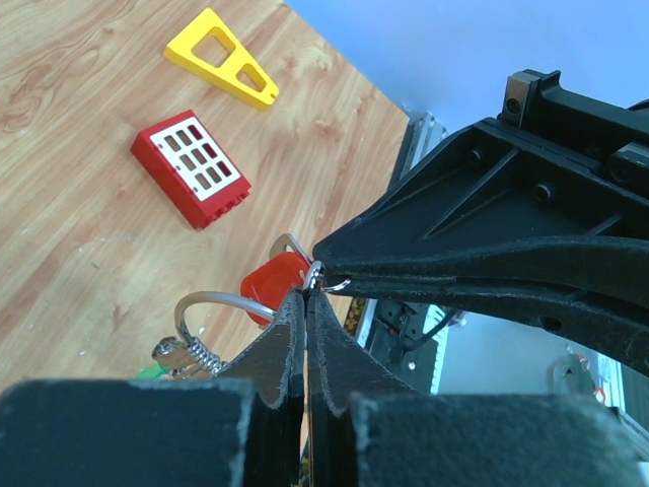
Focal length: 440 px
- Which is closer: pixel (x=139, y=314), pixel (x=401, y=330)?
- Pixel (x=139, y=314)
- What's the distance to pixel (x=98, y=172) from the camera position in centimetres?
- Roughly 37.9 centimeters
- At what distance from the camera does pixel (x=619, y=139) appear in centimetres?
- Roughly 14.1 centimeters
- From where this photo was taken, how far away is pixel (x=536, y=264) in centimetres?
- Roughly 13.3 centimeters
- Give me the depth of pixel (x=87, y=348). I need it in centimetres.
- Roughly 32.5 centimeters
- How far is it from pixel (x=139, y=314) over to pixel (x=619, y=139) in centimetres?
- Roughly 34.1 centimeters
